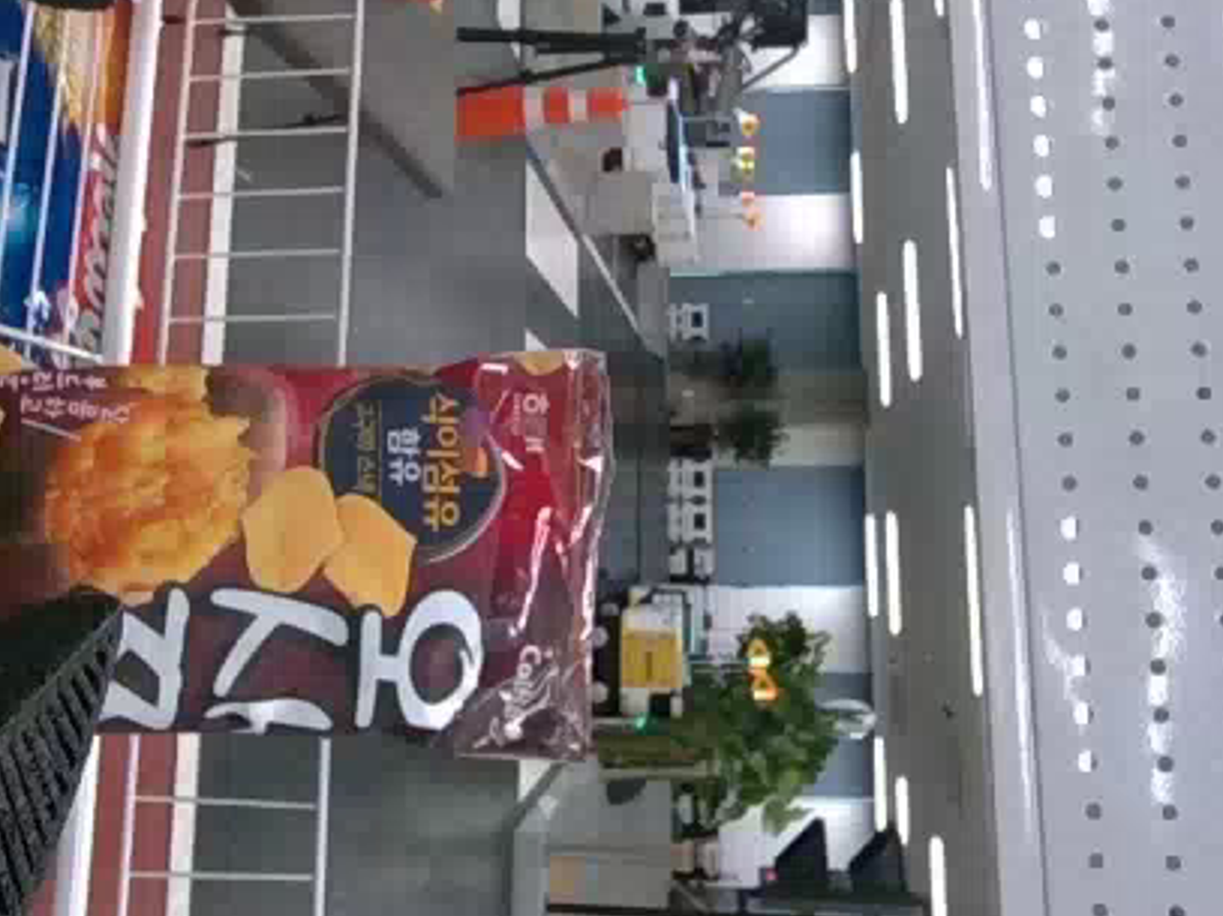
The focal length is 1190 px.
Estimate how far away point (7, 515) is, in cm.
36.7
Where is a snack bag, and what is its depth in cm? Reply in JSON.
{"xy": [350, 551], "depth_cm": 40.0}
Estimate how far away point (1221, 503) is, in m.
0.420
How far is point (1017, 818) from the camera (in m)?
0.406
